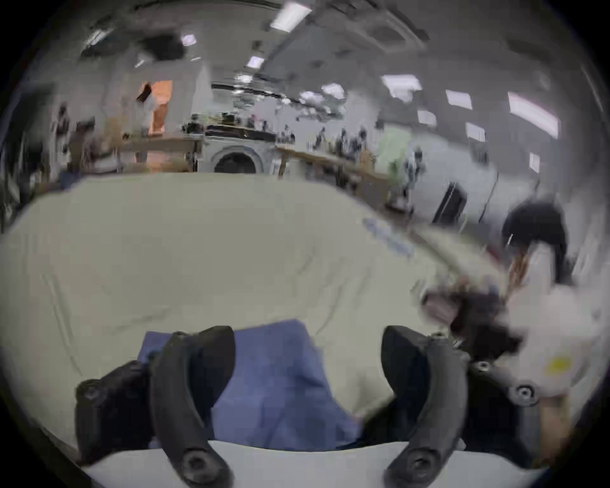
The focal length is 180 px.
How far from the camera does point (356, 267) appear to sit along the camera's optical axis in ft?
1.534

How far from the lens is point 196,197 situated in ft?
1.839

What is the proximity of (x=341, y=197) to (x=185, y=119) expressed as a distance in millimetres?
5961

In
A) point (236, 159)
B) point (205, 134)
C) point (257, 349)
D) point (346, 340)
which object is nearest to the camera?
point (257, 349)

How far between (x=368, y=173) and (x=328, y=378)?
1971mm

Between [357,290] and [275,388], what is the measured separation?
27.5 centimetres

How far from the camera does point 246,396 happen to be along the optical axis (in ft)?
0.512

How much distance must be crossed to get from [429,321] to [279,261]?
15.70 inches

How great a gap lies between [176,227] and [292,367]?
41.3cm

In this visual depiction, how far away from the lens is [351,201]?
41.39 inches

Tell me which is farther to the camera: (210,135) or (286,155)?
(286,155)

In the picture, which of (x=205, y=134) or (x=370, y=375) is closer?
(x=370, y=375)

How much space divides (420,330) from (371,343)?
152mm

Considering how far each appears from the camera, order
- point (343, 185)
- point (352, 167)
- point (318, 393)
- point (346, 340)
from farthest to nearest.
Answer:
1. point (343, 185)
2. point (352, 167)
3. point (346, 340)
4. point (318, 393)

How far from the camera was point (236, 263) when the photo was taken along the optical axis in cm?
35.3

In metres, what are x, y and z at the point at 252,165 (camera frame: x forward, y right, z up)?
(1.373, -0.437, 0.650)

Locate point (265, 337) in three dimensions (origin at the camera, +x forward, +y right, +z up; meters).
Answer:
(0.232, -0.056, -0.133)

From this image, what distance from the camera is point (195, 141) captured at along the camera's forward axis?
1.101 m

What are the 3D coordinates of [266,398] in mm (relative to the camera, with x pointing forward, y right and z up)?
(160, -46, -182)

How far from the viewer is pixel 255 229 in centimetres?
48.5

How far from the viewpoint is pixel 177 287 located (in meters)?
0.255

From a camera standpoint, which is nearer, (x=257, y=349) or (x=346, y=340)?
(x=257, y=349)

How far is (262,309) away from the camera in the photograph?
0.281 meters
